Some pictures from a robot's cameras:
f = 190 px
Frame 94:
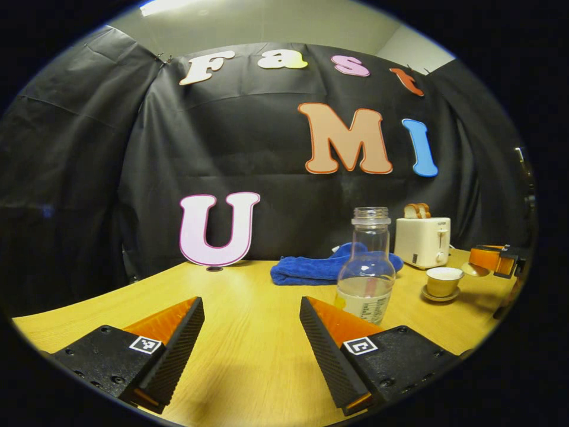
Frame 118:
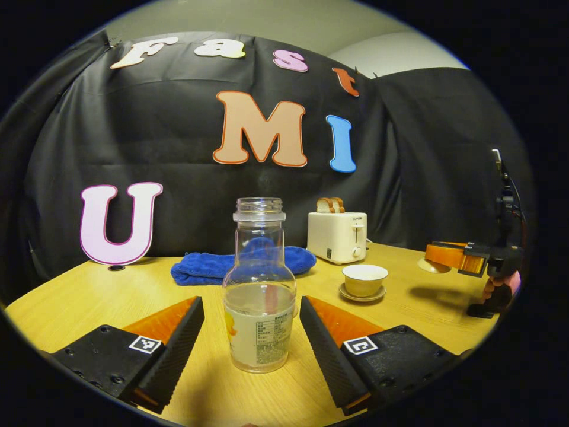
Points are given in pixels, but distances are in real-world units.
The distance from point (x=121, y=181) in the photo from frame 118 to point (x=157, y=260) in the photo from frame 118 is 31.7 centimetres.
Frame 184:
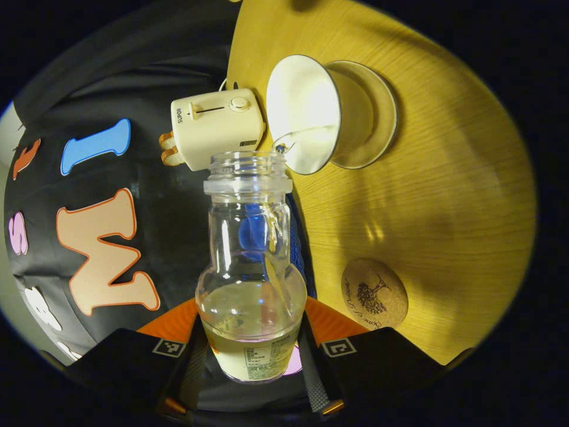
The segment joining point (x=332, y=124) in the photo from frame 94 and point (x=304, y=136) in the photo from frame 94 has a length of 12.0 centimetres.
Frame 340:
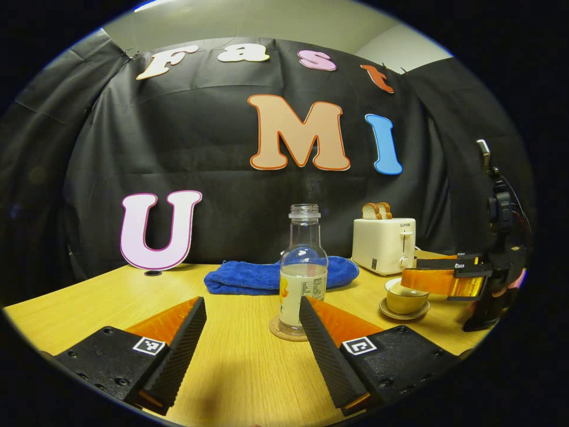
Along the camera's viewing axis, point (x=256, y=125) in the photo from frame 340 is 58.2 centimetres out.
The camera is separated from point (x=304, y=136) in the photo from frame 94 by 64.1 centimetres.
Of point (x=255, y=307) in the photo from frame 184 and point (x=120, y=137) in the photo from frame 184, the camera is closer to point (x=255, y=307) in the photo from frame 184.
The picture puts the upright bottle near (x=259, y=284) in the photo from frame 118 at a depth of 12.3 centimetres.
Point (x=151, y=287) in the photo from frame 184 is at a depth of 35.5 centimetres.
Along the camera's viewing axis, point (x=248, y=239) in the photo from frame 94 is 58.7 centimetres out.
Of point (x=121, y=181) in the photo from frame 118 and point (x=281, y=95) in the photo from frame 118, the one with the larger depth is point (x=281, y=95) in the photo from frame 118.
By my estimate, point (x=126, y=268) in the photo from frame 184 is 33.2 centimetres from the camera.
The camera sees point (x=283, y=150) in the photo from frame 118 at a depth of 62.4 centimetres.
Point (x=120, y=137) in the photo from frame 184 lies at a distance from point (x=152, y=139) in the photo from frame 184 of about 10.8 centimetres.
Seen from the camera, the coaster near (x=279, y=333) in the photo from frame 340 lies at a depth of 21.9 centimetres.
